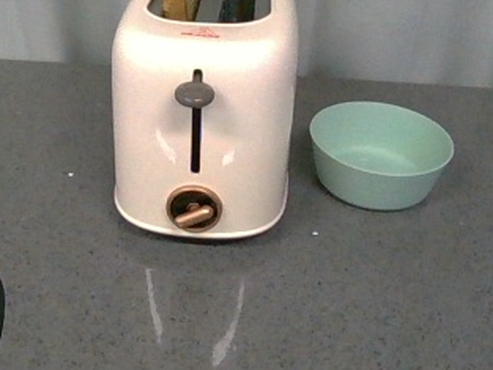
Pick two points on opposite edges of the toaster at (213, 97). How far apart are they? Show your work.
Actual size ≈ 12.2 cm
Edge pixels: (112, 97), (293, 97)
Apparent size = 293 − 112 = 181 px
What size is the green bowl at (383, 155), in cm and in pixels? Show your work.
Actual size ≈ 11.3 cm
Edge pixels: (314, 156), (451, 156)
Apparent size = 451 − 314 = 137 px
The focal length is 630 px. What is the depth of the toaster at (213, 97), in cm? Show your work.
Depth = focal length × actual size ÷ apparent size = 630 × 12.2 ÷ 181 = 42.5 cm
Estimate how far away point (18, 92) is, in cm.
69.7
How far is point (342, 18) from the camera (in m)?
0.70
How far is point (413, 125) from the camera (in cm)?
56.4
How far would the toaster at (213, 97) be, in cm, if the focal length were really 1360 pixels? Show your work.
Depth = focal length × actual size ÷ apparent size = 1360 × 12.2 ÷ 181 = 91.7 cm
